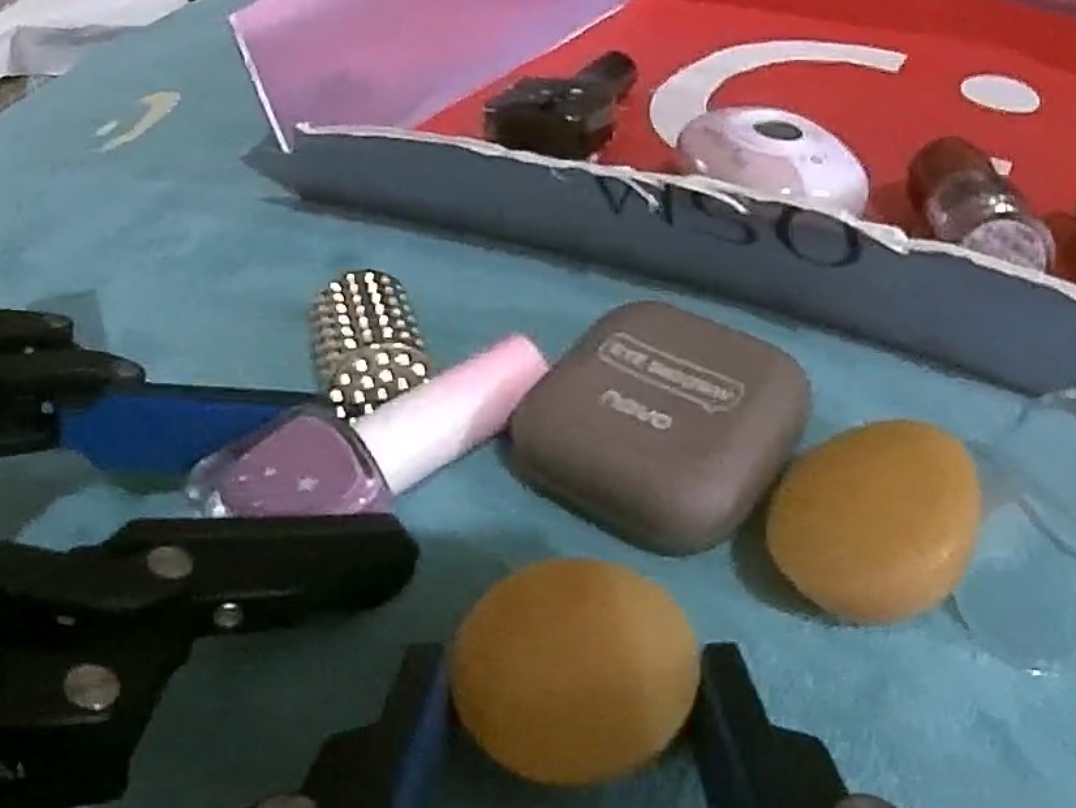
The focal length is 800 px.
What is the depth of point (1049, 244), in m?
0.16
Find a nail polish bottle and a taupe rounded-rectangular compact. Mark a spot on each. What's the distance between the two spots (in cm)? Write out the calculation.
Nail polish bottle: pixel (310, 461), depth ≈ 14.8 cm
Taupe rounded-rectangular compact: pixel (666, 421), depth ≈ 14.3 cm
Gap across the image ≈ 6.7 cm
Depth gap = 14.8 - 14.3 = 0.5 cm
Straight-line distance = √(gap across the image² + depth gap²) = √(6.7² + 0.5²) = 6.7 cm
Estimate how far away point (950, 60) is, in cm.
27.3
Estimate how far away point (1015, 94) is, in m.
0.25
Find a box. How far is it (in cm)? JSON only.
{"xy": [361, 50], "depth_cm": 24.5}
